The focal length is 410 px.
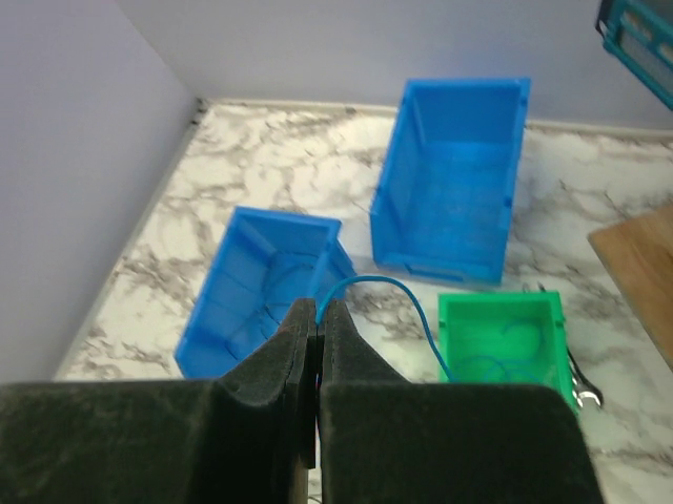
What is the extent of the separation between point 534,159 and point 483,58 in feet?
0.50

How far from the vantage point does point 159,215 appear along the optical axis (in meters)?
0.74

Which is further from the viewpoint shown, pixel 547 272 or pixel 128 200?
pixel 128 200

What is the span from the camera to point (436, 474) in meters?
0.03

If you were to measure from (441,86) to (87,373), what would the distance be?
67.3 centimetres

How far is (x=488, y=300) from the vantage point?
1.402 feet

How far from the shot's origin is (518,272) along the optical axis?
508 mm

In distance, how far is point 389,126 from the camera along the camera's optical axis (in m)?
0.66

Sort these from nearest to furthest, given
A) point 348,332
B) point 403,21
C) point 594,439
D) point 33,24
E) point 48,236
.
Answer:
point 348,332
point 594,439
point 403,21
point 33,24
point 48,236

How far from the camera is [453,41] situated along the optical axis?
0.53 metres

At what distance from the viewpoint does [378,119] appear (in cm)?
67.6

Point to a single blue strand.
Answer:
(384, 280)

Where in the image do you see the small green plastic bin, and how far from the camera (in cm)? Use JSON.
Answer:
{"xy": [494, 302], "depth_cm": 42.8}

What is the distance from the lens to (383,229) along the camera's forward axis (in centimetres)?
49.6

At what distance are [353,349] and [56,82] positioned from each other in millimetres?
737

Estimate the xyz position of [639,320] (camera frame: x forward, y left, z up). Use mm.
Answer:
(445, -328, -73)

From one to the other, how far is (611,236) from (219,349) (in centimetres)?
50.0

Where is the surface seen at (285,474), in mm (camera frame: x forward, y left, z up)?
(62, 8, -33)

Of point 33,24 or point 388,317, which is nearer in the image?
point 388,317
